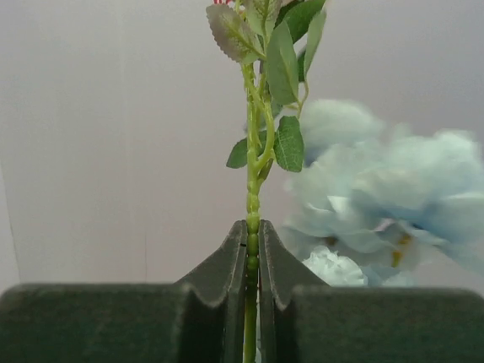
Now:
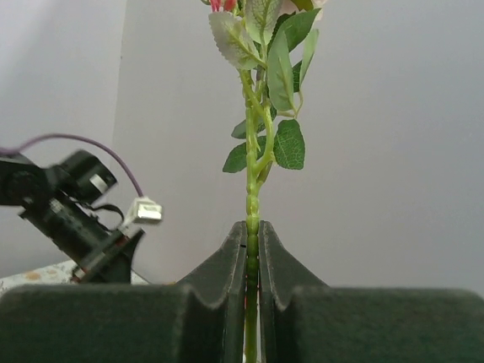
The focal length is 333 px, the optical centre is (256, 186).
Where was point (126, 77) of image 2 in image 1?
[0, 109]
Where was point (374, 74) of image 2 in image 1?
hidden
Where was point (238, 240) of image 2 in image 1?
on the gripper
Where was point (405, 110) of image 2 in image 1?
hidden
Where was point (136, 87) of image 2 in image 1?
[14, 117]
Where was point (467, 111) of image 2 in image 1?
[331, 64]
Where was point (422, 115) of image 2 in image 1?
hidden
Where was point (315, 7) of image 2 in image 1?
moved
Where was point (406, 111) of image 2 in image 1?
hidden
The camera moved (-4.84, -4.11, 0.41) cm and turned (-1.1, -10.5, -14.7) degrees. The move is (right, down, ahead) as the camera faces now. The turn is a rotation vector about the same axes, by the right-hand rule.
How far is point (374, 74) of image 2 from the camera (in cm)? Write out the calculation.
Same point in image 1: hidden, so can't triangulate
Estimated depth ≈ 50.5 cm
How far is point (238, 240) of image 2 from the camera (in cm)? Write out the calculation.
Same point in image 1: it moves with the camera, so can't triangulate
Estimated depth ≈ 11.6 cm
